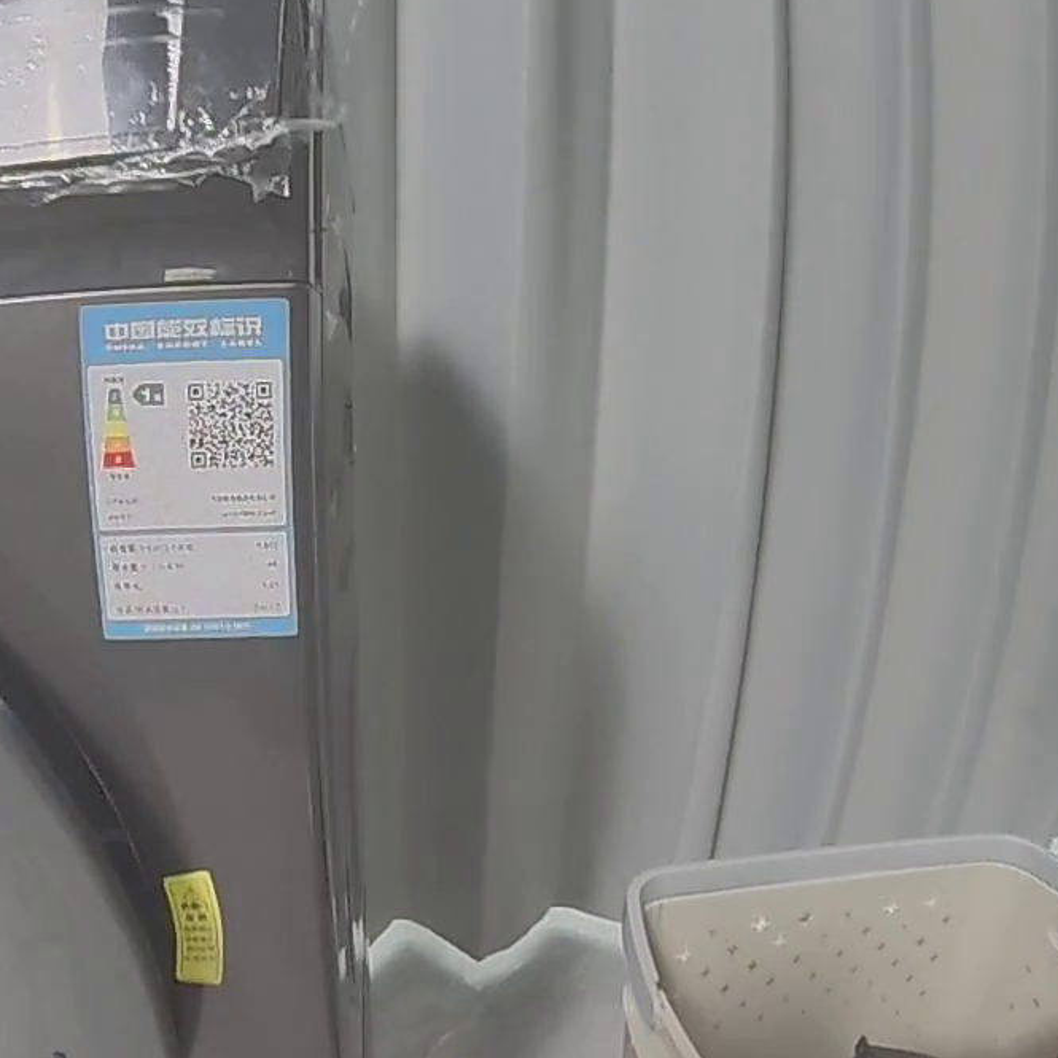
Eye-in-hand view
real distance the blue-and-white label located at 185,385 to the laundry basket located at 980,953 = 74.1 cm
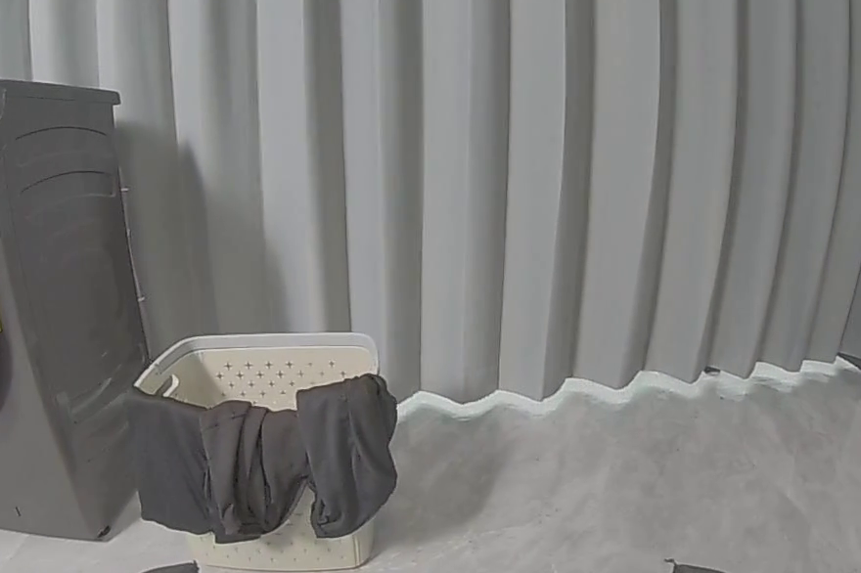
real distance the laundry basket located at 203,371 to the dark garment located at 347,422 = 40.5 cm
